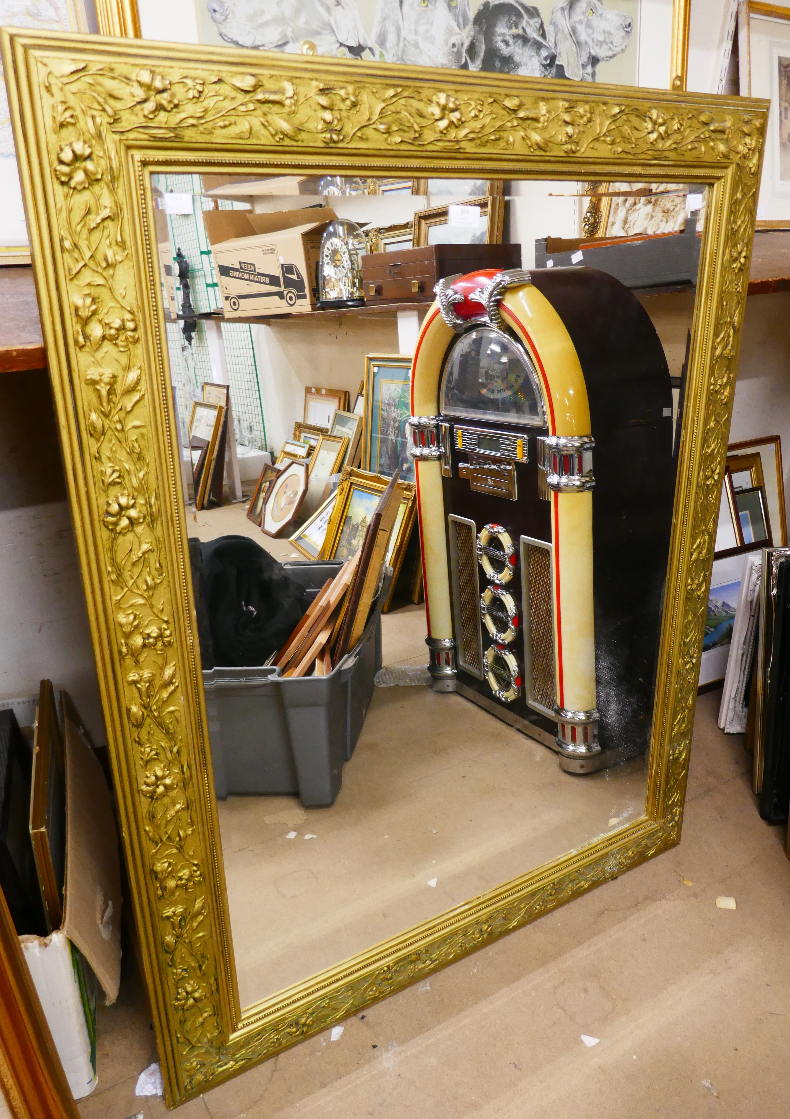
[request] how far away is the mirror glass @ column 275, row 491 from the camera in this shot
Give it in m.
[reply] 1.146 m
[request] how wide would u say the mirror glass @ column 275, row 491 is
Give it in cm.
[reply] 68.9 cm
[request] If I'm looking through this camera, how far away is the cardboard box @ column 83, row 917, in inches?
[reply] 46.4 in
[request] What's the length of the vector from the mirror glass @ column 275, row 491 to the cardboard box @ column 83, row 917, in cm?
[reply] 54.2 cm
